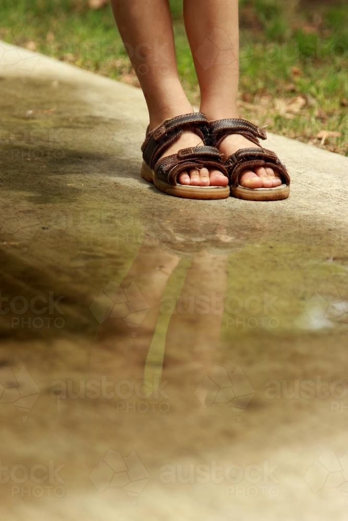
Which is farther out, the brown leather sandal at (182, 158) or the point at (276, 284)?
brown leather sandal at (182, 158)

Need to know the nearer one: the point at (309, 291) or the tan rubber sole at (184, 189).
point at (309, 291)

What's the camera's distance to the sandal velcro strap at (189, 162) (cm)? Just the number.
139.4

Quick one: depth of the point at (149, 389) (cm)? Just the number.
98.4

